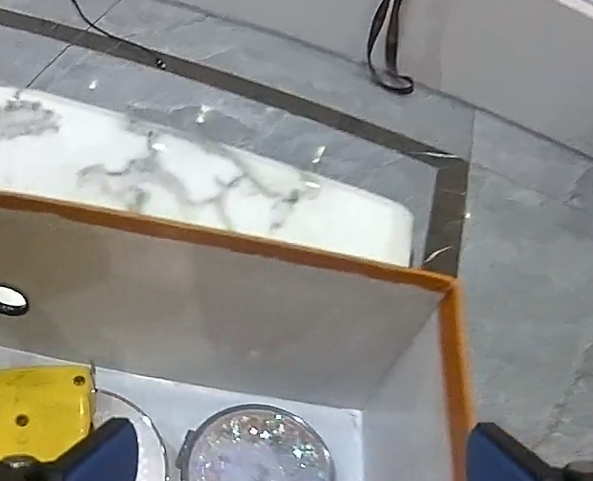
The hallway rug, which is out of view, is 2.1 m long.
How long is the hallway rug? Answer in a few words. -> 2.1 m long
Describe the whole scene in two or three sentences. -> An open box with a pale interior and an orange rim holds a yellow object and round, shiny items. Behind it is a white surface with grey marble veining, and below that is a grey tiled floor with a dark border strip. Dark strap and cord pieces hang near the top, and blue and black gripper parts show at the bottom corners.
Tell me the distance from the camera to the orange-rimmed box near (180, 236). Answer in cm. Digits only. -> 22.8
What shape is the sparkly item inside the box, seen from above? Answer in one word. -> Round
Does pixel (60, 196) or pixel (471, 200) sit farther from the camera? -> pixel (471, 200)
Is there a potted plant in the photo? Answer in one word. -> No
